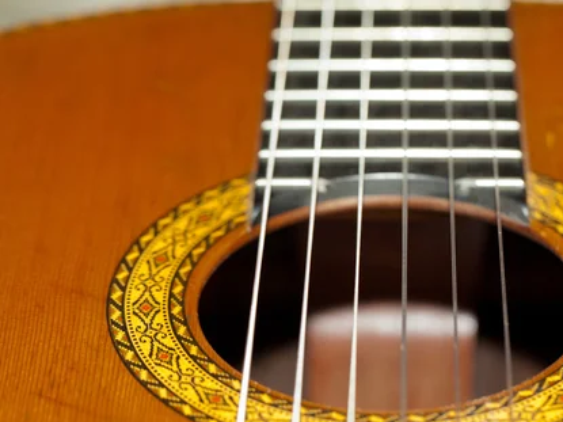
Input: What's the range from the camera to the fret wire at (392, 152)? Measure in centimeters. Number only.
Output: 43.6
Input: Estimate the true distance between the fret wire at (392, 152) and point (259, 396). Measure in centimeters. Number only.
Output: 8.3
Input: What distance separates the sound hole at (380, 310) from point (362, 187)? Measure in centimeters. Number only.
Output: 4.0
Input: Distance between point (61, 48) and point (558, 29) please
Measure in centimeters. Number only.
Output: 12.4
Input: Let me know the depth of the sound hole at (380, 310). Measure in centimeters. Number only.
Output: 45.8
